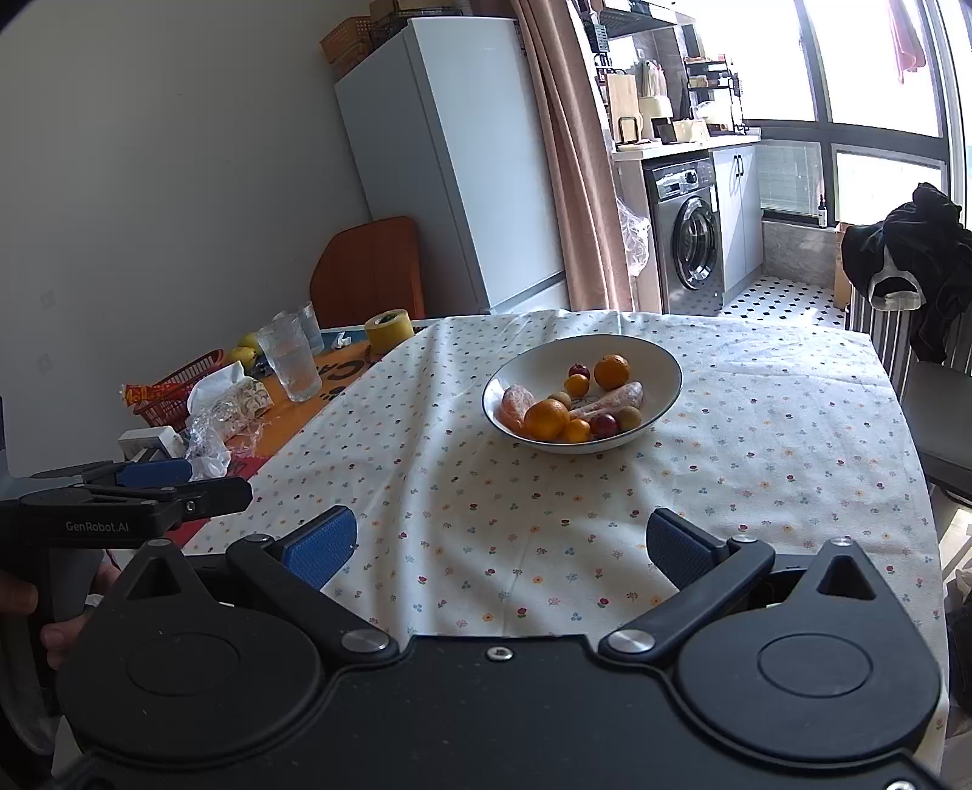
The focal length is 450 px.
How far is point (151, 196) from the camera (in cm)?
97.1
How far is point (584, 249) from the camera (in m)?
1.372
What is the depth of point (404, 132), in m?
1.103
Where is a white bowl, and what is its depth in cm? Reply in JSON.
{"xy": [541, 369], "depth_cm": 53.0}
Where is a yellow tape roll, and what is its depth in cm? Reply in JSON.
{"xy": [386, 330], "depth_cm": 73.6}
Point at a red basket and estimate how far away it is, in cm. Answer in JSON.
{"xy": [170, 409], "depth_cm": 68.5}
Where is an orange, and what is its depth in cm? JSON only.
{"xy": [545, 420], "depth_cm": 42.2}
